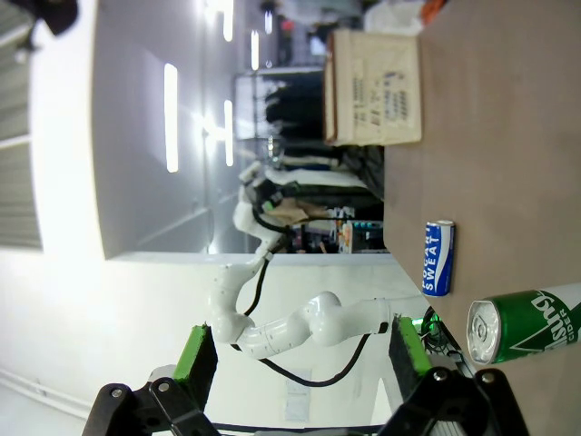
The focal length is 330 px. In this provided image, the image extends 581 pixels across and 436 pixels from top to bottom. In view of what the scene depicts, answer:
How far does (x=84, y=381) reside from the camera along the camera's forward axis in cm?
211.3

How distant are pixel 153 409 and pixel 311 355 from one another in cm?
208.2

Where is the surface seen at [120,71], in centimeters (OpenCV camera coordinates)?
(-124.5, -110.2, 197.3)

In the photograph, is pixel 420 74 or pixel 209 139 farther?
pixel 209 139

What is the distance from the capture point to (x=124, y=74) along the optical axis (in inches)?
80.47

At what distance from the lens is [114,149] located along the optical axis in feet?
6.596

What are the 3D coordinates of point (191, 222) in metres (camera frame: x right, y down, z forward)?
(-1.066, -0.030, 3.323)

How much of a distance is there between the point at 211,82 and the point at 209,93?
141mm

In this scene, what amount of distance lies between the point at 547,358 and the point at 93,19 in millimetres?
2519

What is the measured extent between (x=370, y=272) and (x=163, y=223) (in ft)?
5.925

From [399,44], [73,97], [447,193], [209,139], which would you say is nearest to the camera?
[447,193]

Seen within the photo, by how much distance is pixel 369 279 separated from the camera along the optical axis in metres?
1.996

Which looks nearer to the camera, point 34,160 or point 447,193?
point 447,193

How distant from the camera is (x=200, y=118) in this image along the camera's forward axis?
11.551 ft

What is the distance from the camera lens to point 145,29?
223.2 centimetres

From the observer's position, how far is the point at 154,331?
1971mm

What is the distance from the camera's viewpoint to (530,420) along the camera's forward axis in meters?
0.253

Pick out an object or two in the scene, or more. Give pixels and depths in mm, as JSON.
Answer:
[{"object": "green can", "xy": [526, 322], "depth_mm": 170}]
